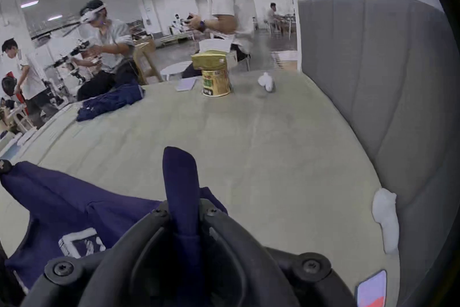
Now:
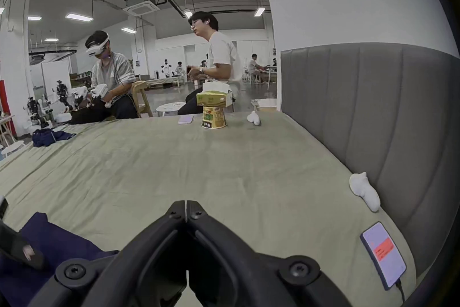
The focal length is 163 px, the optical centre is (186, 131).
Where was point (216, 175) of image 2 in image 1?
[202, 171]
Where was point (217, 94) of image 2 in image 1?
[215, 55]
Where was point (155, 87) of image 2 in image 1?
[170, 44]
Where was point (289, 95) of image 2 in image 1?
[310, 53]
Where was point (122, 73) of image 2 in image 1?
[120, 39]
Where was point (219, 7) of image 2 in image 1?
out of view
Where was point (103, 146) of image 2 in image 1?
[97, 128]
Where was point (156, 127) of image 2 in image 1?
[152, 98]
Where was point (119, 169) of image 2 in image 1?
[105, 158]
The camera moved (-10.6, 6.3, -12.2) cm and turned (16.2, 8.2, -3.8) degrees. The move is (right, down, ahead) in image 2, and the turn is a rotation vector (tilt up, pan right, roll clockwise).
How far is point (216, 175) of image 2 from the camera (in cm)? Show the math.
Match in image 1: (202, 171)
Lens distortion: small
Corrected for the turn = (202, 171) rotated by (-16.2, -8.2, 3.8) degrees = (174, 225)
Shift in y = 225 - 175 = 50 px
Pixels from centre = 225 - 131 = 94 px
Depth = (focal length * move down - pixels from centre * move ahead) / shift = (163 * 6.3 - 94 * (-12.2)) / 50 = (1026.9 - (-1146.8)) / 50 = 2173.7 / 50 = 43.5 cm
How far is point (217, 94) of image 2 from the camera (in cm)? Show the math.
Match in image 1: (215, 55)
Lens distortion: too large to triangulate
Depth: about 73.5 cm
